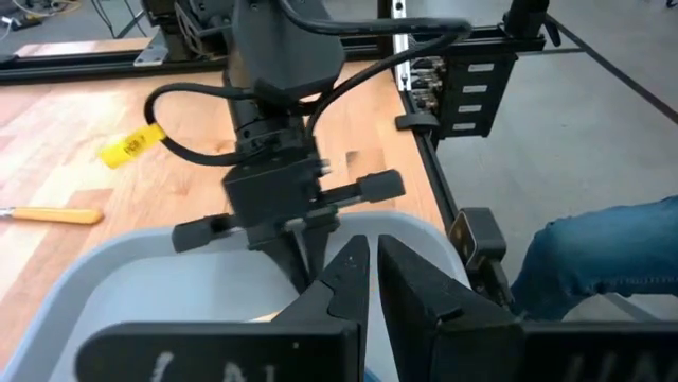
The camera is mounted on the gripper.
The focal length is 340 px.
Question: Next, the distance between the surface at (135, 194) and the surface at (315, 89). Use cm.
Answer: Approximately 30.6 cm

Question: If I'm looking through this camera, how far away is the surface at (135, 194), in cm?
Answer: Approximately 40.0 cm

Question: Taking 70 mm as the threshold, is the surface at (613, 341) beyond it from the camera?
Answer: No

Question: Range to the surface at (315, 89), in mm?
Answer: Approximately 205 mm

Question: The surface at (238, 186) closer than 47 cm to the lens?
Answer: Yes

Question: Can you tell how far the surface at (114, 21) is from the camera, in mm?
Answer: Approximately 3109 mm

